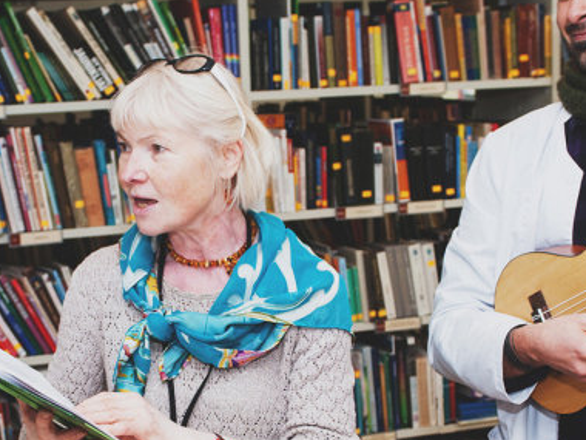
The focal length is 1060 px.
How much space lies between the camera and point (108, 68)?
11.7ft

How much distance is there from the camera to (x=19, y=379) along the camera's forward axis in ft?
3.96

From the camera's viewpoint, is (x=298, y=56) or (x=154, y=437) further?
(x=298, y=56)

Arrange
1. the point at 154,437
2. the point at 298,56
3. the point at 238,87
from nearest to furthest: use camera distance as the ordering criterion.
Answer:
the point at 154,437, the point at 238,87, the point at 298,56

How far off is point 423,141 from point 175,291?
2.45m

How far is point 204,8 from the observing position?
3.75 m

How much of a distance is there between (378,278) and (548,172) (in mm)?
2001

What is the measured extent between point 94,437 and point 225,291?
0.95 ft

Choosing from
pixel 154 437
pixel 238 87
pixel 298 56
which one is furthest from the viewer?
pixel 298 56

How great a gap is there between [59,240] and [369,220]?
1.33 metres

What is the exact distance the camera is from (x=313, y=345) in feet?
5.10

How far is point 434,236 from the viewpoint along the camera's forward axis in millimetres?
4121

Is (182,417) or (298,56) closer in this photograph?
(182,417)

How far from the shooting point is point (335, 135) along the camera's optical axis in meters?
3.82

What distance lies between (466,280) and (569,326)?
266mm

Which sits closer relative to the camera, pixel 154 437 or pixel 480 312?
pixel 154 437

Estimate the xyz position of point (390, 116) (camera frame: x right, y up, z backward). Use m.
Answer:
(0.37, 0.39, -4.17)

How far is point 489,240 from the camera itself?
1.92 meters

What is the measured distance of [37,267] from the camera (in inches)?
142

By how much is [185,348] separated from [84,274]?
0.23 metres

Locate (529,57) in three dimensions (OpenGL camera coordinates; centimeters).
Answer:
(86, 59, -407)

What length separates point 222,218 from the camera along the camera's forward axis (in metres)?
1.65

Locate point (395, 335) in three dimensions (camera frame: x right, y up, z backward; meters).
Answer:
(0.38, -0.44, -4.06)
